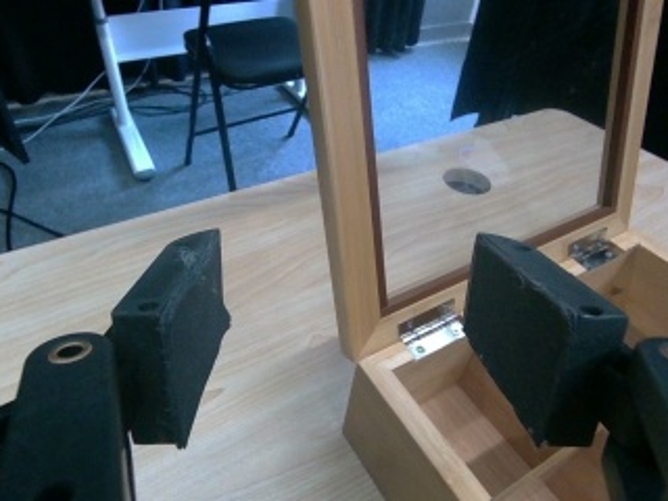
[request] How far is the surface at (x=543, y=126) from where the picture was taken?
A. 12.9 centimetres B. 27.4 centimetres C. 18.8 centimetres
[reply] B. 27.4 centimetres
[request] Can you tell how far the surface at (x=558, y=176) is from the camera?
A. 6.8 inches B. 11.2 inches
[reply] B. 11.2 inches
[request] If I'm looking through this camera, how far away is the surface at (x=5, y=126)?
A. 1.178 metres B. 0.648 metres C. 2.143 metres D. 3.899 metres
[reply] A. 1.178 metres
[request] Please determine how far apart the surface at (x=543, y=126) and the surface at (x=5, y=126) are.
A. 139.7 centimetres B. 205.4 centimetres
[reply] A. 139.7 centimetres
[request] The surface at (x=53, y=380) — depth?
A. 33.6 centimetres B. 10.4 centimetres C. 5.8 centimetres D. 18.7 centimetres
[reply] C. 5.8 centimetres
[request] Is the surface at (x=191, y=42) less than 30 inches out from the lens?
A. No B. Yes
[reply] A. No
